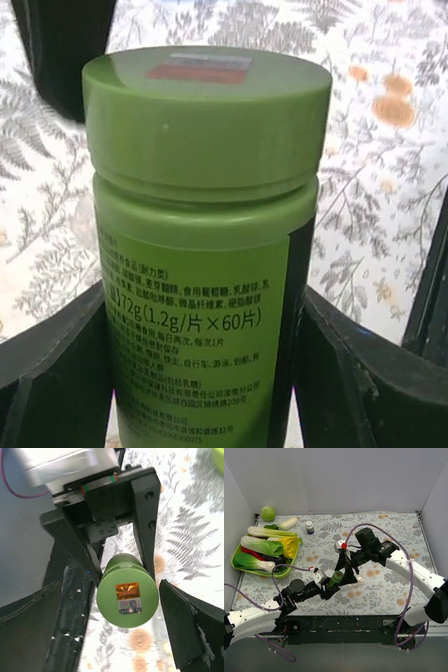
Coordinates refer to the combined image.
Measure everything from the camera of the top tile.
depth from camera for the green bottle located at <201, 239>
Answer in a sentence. The distance from the camera to the green bottle located at <201, 239> is 86 millimetres.
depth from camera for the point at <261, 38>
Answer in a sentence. The distance from the camera to the point at <261, 38> is 484 millimetres.
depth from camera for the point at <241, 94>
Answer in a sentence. The distance from the camera to the point at <241, 94> is 79 millimetres.
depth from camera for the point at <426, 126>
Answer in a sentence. The distance from the camera to the point at <426, 126> is 441 millimetres.
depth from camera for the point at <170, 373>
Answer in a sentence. The distance from the camera to the point at <170, 373> is 101 millimetres.
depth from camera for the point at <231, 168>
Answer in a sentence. The distance from the camera to the point at <231, 168> is 81 millimetres.
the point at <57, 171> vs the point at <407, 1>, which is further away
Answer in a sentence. Of the point at <57, 171> and the point at <407, 1>, the camera is farther from the point at <407, 1>.
